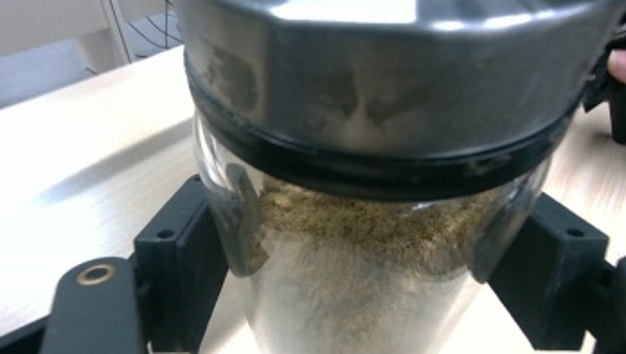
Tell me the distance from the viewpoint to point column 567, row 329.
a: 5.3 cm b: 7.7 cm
b

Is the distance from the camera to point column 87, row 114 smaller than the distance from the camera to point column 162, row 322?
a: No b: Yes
a

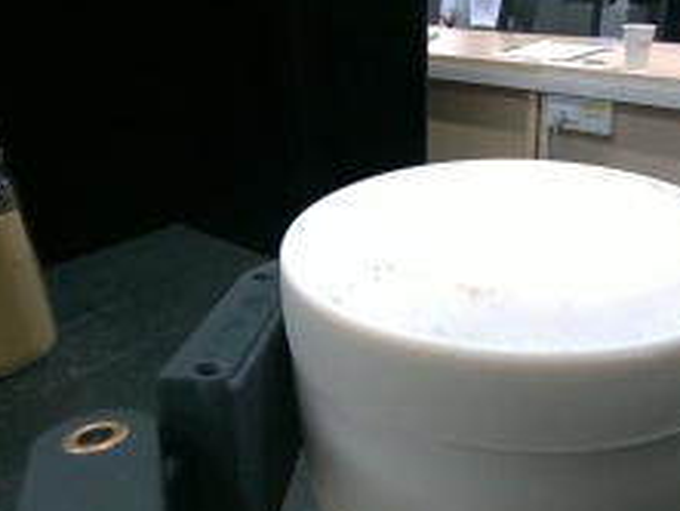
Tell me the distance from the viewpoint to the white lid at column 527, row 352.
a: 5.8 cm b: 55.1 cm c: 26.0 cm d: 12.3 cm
a

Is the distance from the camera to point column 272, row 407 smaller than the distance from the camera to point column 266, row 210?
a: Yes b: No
a

